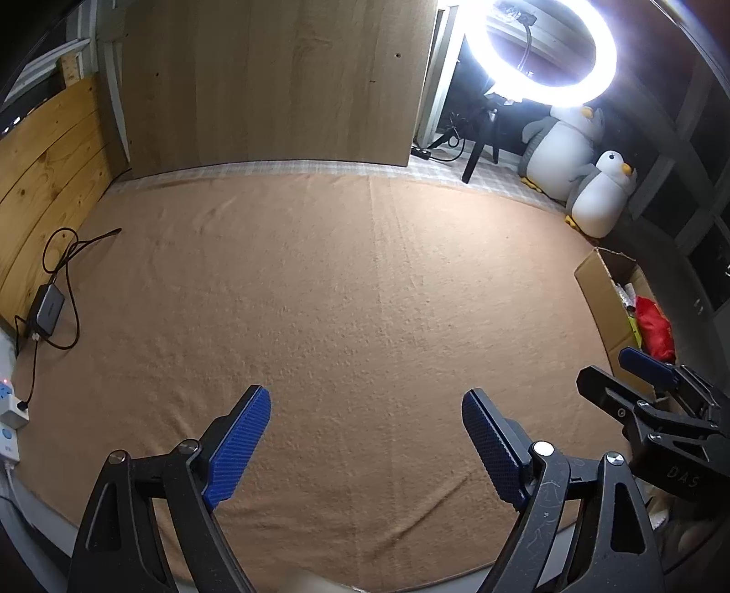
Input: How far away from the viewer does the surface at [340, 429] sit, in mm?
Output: about 235 millimeters
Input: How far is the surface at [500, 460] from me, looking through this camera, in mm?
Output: about 73 millimeters
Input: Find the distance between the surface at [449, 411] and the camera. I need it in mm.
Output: about 255 millimeters
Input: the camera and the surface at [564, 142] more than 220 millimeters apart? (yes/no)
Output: yes
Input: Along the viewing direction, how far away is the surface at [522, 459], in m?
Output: about 0.065 meters
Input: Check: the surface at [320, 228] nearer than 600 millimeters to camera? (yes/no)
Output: yes
